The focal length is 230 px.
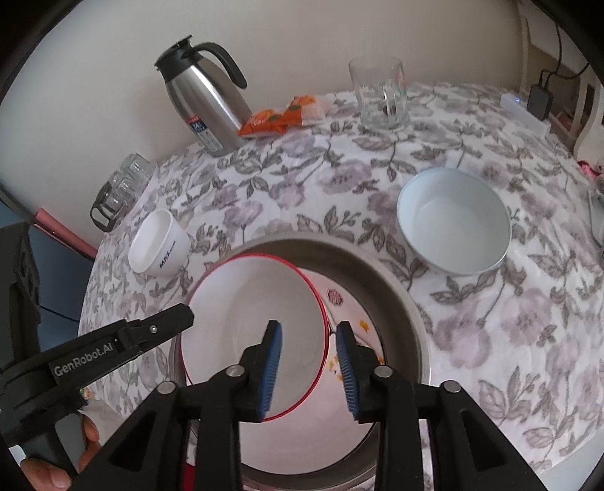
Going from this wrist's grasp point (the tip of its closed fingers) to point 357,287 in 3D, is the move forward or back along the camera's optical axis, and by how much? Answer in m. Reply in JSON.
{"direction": "forward", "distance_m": 0.047}

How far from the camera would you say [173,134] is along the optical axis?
20.36 inches

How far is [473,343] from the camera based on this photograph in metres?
0.17

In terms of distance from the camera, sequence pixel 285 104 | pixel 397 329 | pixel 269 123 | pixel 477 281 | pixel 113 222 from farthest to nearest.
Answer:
1. pixel 113 222
2. pixel 285 104
3. pixel 269 123
4. pixel 477 281
5. pixel 397 329

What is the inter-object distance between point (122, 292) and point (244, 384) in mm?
491

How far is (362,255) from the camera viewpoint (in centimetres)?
17.8

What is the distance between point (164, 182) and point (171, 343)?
438 mm

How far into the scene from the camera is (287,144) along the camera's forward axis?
36.1 cm

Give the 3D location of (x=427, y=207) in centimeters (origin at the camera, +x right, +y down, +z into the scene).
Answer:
(12.4, -6.0, 20.8)

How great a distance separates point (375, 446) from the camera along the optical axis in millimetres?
121

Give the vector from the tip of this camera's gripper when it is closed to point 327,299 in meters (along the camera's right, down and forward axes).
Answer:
(0.016, -0.009, 0.062)

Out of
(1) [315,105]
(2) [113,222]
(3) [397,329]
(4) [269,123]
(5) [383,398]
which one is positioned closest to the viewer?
(5) [383,398]

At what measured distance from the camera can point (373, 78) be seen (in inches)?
8.89

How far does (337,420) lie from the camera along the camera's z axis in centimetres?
15.2

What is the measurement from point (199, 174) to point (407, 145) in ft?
1.35

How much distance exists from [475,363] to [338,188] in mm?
259

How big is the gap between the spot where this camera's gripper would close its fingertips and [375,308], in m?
0.06

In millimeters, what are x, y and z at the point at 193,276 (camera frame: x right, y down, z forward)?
(-168, 16, 318)

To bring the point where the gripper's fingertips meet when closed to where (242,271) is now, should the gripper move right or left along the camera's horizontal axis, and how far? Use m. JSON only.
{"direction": "left", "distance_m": 0.049}

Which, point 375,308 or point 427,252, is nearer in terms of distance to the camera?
point 375,308

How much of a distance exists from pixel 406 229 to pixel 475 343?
0.13 meters

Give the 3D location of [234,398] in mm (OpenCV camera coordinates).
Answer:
(-24, 43, 64)

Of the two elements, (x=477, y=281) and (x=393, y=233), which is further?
(x=393, y=233)

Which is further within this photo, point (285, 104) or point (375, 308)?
point (285, 104)

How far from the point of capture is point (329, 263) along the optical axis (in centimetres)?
19.2

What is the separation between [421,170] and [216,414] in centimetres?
31.7

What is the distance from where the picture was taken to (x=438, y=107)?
29.5cm
